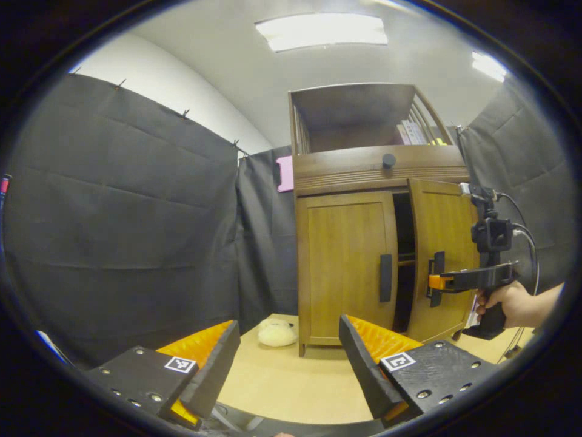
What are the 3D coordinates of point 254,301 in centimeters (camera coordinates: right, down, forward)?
(-27.6, 72.8, 134.5)

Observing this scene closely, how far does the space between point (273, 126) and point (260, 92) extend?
0.744m

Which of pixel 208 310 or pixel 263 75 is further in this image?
pixel 263 75

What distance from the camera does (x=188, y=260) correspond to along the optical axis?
1.090 m

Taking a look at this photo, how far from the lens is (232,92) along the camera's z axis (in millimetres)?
2283

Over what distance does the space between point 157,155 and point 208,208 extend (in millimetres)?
584

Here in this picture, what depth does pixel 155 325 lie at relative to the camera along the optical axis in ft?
2.491

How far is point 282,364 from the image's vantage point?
0.519 m

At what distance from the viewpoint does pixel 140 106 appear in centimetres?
86.4

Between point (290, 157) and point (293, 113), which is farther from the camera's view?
point (290, 157)

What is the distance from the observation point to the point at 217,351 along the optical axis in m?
0.098

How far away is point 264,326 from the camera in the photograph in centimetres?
75.2

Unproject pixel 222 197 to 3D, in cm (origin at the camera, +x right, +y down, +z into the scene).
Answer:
(-54.8, -19.2, 147.1)

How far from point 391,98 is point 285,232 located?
1.240 m

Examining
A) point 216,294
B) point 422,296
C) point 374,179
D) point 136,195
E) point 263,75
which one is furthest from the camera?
point 263,75

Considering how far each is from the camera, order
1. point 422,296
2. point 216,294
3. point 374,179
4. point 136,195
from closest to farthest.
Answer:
point 422,296 < point 374,179 < point 136,195 < point 216,294

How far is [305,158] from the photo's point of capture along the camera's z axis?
2.122ft

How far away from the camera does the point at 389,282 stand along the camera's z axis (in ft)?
1.630

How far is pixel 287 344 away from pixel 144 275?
0.857m

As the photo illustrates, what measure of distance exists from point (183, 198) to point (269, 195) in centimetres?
70.2

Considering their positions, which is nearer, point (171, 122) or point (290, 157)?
point (171, 122)

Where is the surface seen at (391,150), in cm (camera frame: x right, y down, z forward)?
(33.6, -25.5, 55.0)

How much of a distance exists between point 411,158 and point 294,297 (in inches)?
49.82
